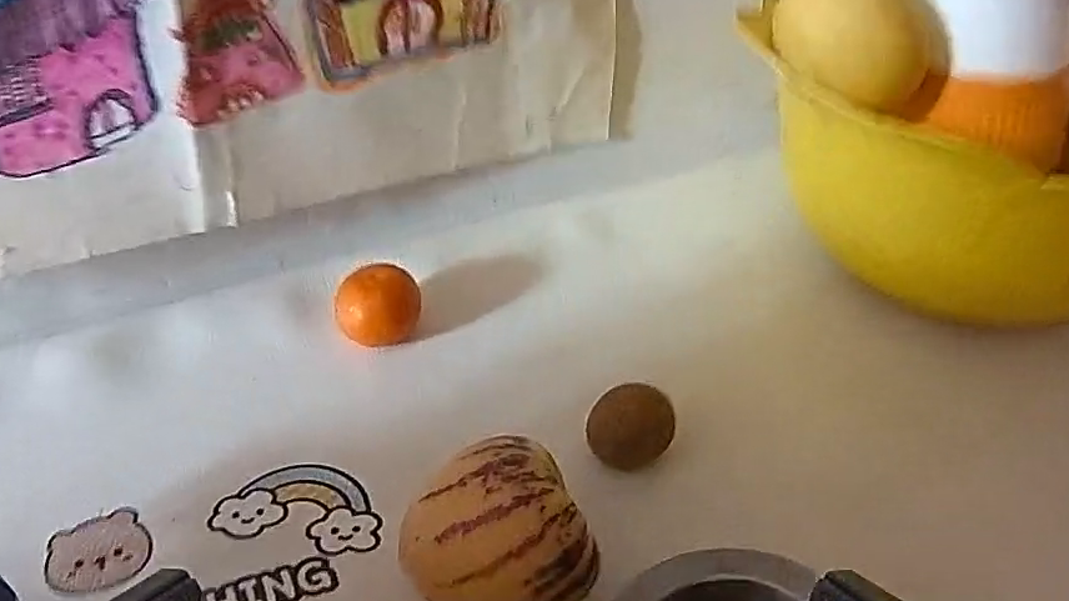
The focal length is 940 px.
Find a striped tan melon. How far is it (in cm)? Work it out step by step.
Pixel: (498, 544)
Edges: (412, 582), (572, 502)
Size in pixels = sqrt((572 - 412)^2 + (582 - 502)^2) = 179 px
Actual size: about 4.8 cm
Distance = focal length * actual size / size in pixels = 940 * 4.8 / 179 = 25.2 cm
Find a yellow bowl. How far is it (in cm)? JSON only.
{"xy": [943, 223], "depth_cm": 30.5}
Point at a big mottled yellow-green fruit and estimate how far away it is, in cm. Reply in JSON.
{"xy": [853, 25], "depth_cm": 28.4}
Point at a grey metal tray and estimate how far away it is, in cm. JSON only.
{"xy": [721, 589], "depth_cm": 25.3}
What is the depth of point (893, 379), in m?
0.329
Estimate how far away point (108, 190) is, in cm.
33.7
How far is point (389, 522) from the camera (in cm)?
29.1
